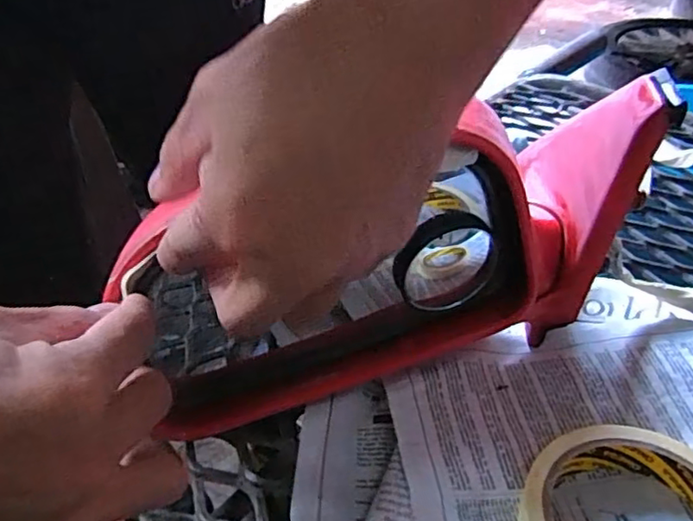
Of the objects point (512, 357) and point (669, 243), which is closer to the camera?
point (512, 357)

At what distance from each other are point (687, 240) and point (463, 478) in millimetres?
279

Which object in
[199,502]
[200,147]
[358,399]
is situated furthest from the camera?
[358,399]

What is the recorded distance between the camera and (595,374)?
1.055ft

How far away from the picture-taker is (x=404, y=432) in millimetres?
281

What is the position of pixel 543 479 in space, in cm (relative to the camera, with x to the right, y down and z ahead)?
(8.5, 9.4, 25.1)

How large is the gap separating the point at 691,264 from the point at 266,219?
0.366 m

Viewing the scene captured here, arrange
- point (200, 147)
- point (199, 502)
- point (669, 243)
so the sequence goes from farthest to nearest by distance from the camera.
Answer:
point (669, 243)
point (199, 502)
point (200, 147)

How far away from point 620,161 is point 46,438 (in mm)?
231

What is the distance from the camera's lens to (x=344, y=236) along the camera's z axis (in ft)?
0.563

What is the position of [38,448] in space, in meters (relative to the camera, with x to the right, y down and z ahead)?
(-0.080, 0.049, 0.159)

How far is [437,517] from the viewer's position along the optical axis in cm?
25.1

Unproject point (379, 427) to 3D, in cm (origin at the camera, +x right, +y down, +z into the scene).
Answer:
(1.7, 8.3, 29.7)

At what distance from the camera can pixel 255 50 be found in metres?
0.170

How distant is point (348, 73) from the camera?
163 millimetres

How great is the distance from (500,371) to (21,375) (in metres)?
0.234

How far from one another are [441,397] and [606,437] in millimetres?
79

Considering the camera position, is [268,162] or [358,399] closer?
[268,162]

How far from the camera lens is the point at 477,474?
27.1cm

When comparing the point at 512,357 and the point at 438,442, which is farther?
the point at 512,357

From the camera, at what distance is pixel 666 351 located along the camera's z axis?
33.3 centimetres

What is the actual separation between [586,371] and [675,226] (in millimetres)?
191

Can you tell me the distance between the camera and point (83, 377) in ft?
0.549
